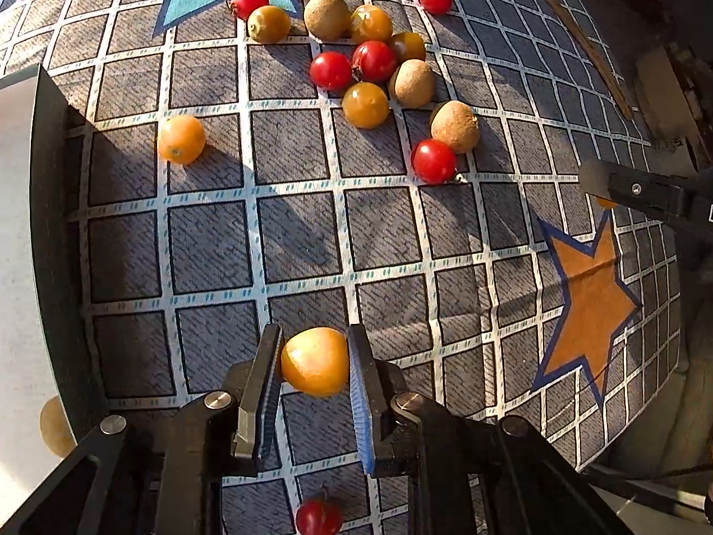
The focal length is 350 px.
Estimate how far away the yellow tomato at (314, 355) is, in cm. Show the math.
Actual size ≈ 2.3 cm
Endpoints: (312, 327), (317, 397)
Apparent size = √((317 - 312)² + (397 - 327)²) = 70 px
Depth = focal length · actual size / apparent size = 350 · 2.3 / 70 = 11.5 cm
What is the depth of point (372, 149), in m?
0.164
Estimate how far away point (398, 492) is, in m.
0.142
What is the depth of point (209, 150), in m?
0.149
